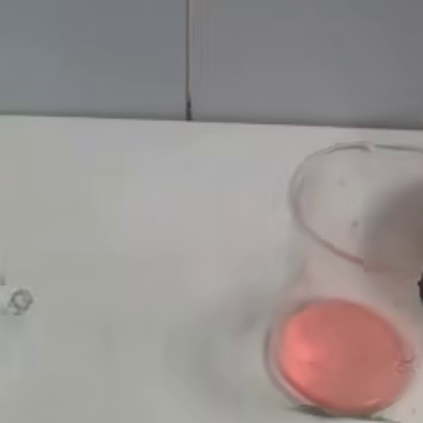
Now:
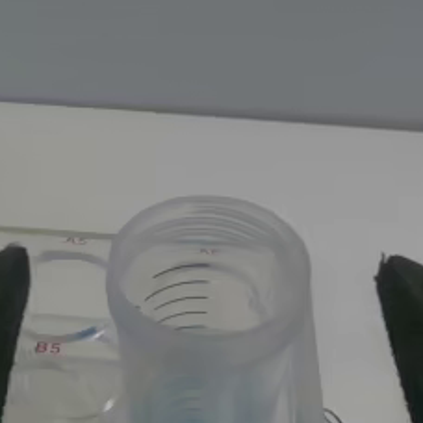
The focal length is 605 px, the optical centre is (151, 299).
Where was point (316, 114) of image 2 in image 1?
[102, 110]
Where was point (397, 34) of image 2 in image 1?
[136, 53]
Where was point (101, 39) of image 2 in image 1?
out of view
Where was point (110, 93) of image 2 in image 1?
out of view
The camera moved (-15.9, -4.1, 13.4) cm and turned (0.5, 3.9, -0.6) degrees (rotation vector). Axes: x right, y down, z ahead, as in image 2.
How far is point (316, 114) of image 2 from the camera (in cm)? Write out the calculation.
In image 1: (102, 110)
Lens distortion: small
Without the rotation = (102, 110) rotated by (-0.5, -3.9, 0.6) degrees = (62, 114)
Disparity in x = 62 - 316 = -254 px
Pixels from centre = 62 - 151 = -89 px
Depth = (focal length × move right - pixels from centre × move ahead) / disparity = (605 × (-15.9) - (-89) × 13.4) / (-254) = (-9619.5 - (-1192.6)) / (-254) = -8426.9 / (-254) = 33.2 cm
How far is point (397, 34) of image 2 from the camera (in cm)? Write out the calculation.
In image 1: (136, 53)
Lens distortion: small
Without the rotation = (136, 53) rotated by (-0.5, -3.9, 0.6) degrees = (97, 58)
Disparity in x = 97 - 397 = -300 px
Pixels from centre = 97 - 151 = -54 px
Depth = (focal length × move right - pixels from centre × move ahead) / disparity = (605 × (-15.9) - (-54) × 13.4) / (-300) = (-9619.5 - (-723.6)) / (-300) = -8895.9 / (-300) = 29.7 cm
